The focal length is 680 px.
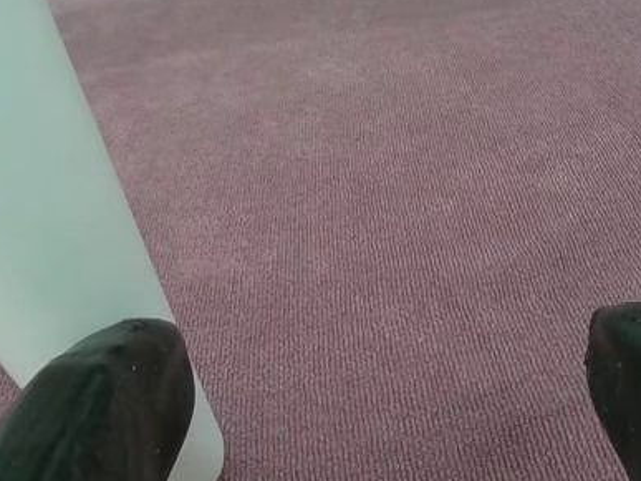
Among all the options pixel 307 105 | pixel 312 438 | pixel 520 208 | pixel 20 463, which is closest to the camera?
pixel 20 463

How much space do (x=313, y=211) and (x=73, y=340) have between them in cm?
12.7

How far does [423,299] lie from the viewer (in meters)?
0.18

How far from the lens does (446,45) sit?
0.994ft

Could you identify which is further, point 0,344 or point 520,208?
point 520,208

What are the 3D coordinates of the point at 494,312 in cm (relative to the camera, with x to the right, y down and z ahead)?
(4.5, 1.9, 17.2)

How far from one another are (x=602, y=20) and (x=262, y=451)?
0.800 ft

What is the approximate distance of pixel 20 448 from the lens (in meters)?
0.06

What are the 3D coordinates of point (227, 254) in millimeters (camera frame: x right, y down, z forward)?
(-29, 5, 212)

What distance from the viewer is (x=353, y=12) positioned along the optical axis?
13.84 inches

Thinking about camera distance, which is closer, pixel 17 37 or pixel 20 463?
pixel 20 463

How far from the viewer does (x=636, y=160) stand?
21.4 centimetres

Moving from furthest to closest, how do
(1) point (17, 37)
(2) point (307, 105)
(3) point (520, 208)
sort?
(2) point (307, 105) > (3) point (520, 208) > (1) point (17, 37)

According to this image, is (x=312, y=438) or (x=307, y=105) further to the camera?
(x=307, y=105)

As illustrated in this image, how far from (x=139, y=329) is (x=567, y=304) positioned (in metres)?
0.12

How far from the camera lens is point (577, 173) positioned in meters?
0.21

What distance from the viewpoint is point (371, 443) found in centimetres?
14.7

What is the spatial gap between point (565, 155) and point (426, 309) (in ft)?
0.28

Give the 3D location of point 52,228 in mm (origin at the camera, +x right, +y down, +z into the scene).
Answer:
(-37, -2, 95)

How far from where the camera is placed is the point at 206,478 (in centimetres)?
13.9

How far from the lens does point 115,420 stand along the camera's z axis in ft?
0.23
